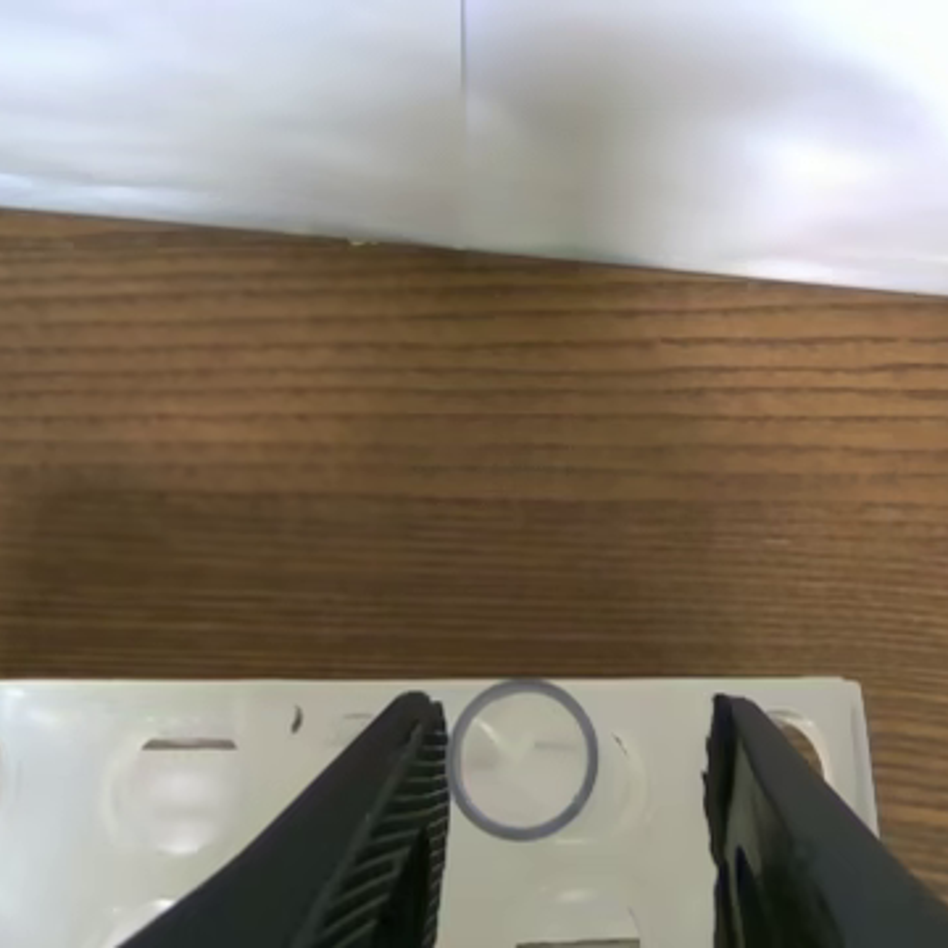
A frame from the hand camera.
tool-frame planar gripper move to the white perforated plastic rack at pixel 117,780: Left: 6.3 centimetres, then down: 1.8 centimetres.
